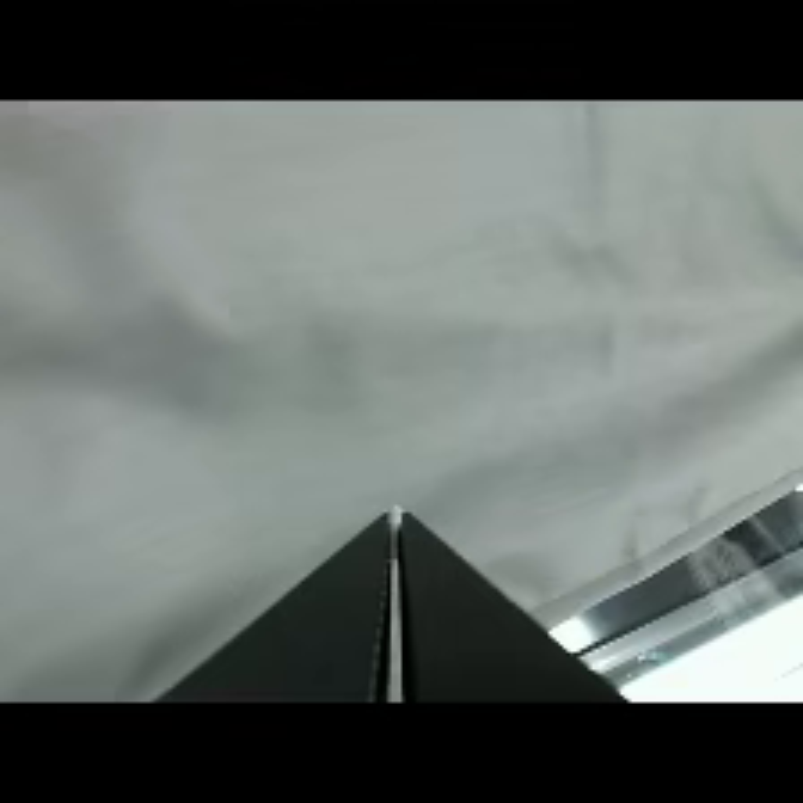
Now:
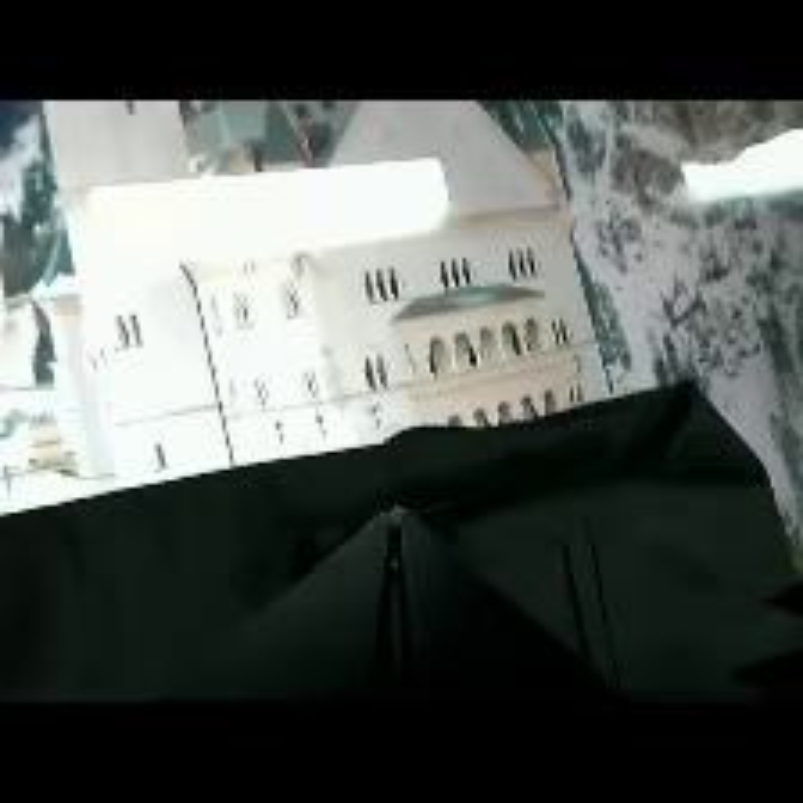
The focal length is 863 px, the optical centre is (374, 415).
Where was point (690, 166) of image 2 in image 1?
out of view
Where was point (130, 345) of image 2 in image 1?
out of view
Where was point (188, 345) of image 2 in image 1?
out of view
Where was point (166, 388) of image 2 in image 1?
out of view
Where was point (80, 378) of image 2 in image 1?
out of view
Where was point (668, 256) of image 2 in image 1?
out of view
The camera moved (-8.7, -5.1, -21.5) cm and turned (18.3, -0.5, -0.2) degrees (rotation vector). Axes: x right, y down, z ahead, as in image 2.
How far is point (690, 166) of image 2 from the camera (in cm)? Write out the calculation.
Same point in image 1: out of view, so can't triangulate
Depth by eye ≈ 58.2 cm
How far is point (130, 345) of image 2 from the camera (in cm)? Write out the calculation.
Same point in image 1: out of view, so can't triangulate
Depth by eye ≈ 44.0 cm
